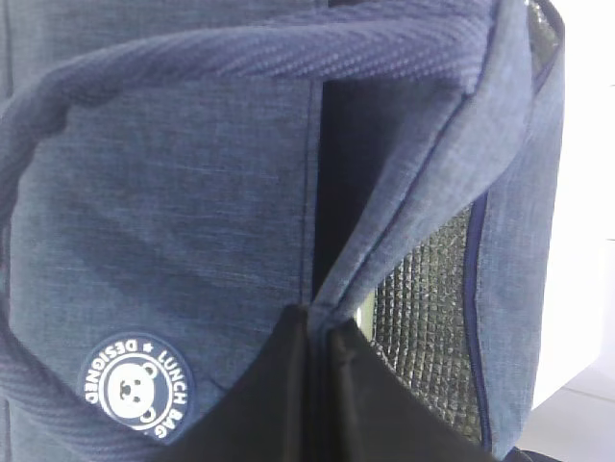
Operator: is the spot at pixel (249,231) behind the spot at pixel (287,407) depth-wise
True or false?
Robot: true
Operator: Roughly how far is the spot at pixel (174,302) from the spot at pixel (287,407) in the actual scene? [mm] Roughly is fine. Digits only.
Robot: 61
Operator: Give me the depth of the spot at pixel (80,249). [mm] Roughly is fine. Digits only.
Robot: 131
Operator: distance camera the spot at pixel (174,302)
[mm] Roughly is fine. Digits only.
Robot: 127
